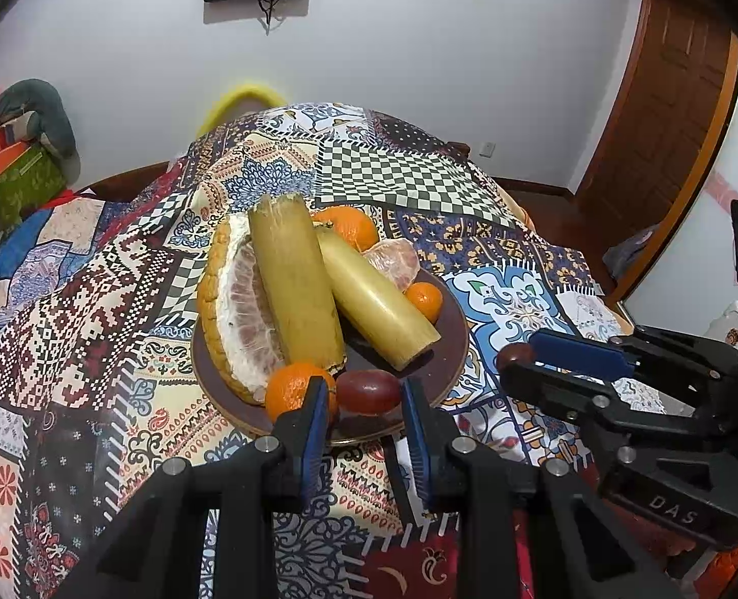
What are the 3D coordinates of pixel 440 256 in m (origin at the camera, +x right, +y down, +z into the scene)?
(0.070, -0.043, 0.301)

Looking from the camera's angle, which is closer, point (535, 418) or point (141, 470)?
point (141, 470)

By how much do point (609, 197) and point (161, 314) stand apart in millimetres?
2241

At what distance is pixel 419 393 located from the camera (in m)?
0.104

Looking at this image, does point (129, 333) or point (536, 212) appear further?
point (536, 212)

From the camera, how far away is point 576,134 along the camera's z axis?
4.930 ft

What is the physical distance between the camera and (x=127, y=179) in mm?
597

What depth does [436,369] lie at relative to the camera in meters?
0.189

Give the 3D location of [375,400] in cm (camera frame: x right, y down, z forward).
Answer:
(0.3, 3.8, 11.3)

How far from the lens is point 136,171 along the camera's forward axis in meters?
0.603

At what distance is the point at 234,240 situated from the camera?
169 mm

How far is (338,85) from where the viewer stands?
1108mm

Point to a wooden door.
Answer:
(672, 106)

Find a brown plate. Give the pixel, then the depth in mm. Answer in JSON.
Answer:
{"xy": [450, 334], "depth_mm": 211}

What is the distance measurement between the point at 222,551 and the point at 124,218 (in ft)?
1.710

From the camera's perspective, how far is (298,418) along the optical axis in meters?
0.089

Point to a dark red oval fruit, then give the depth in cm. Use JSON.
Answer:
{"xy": [367, 392], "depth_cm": 11.4}

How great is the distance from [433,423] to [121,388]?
196 mm

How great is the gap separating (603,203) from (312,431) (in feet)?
7.352

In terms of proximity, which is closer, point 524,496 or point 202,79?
point 524,496
